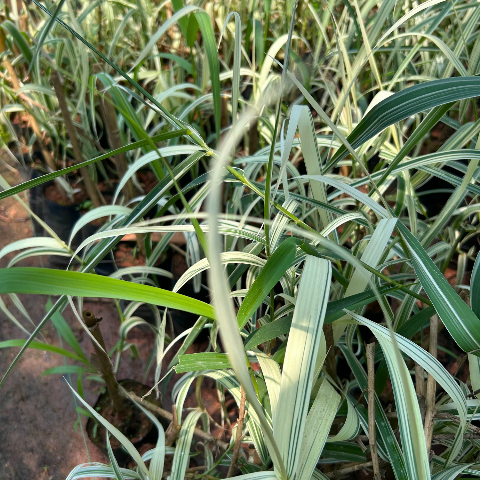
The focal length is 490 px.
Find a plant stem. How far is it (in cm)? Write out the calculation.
Position in the image: (74, 140)
Opposite edges: (52, 71), (96, 206)
Span in pixels = sqrt((96 - 52)^2 + (206 - 71)^2) = 142 px
Real span: about 29.6 cm
Distance from the camera = focal length * real span / span in pixels = 490 * 29.6 / 142 = 102.1 cm
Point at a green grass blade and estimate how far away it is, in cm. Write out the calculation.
Position in the image: (212, 63)
Opposite edges: (204, 11), (217, 143)
Span in pixels = sqrt((217 - 204)^2 + (143 - 11)^2) = 133 px
Real span: about 19.1 cm
Distance from the camera = focal length * real span / span in pixels = 490 * 19.1 / 133 = 70.4 cm
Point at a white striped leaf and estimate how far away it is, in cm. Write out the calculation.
Position in the image: (300, 359)
Opposite edges: (289, 476), (317, 259)
Span in pixels = sqrt((317 - 289)^2 + (476 - 259)^2) = 219 px
Real span: about 20.2 cm
Distance from the camera = focal length * real span / span in pixels = 490 * 20.2 / 219 = 45.2 cm
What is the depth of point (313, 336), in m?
0.455
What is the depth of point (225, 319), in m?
0.338
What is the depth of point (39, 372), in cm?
114.5
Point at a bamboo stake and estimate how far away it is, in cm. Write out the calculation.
Position in the image: (431, 384)
Opposite edges: (427, 451), (436, 314)
Span in pixels = sqrt((436 - 427)^2 + (451 - 314)^2) = 137 px
Real span: about 16.0 cm
Distance from the camera = focal length * real span / span in pixels = 490 * 16.0 / 137 = 57.2 cm
